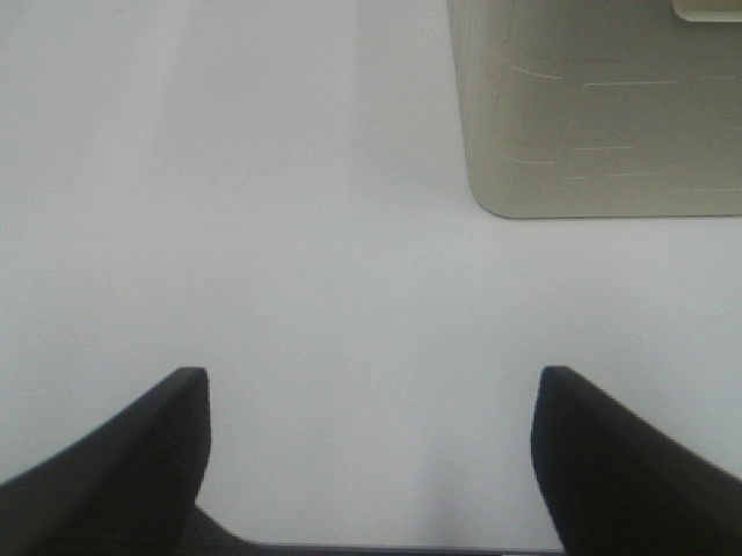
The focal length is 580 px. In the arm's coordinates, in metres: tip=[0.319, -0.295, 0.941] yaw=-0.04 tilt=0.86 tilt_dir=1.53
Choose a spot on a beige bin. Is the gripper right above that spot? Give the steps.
Beige bin: at (590, 103)
Where the gripper would land: (361, 510)
Offset right in the image ≈ 0.120 m
Offset up in the image ≈ 0.190 m
Image right, in the arm's axes = (cos(yaw), sin(yaw)) = (cos(-0.04), sin(-0.04)) = (0.999, -0.040)
Image up, in the arm's axes = (-sin(yaw), cos(yaw)) = (0.040, 0.999)
Move = offset right × image right + offset up × image up = 0.120 × (0.999, -0.040) + 0.190 × (0.040, 0.999) = (0.127, 0.185) m
Target = tip + move = (0.319, -0.295) + (0.127, 0.185) = (0.446, -0.110) m
Length of the move = √(0.127² + 0.185²) = 0.224 m
Lined up (within 0.02 m)? 0.224 ≥ 0.02, so no
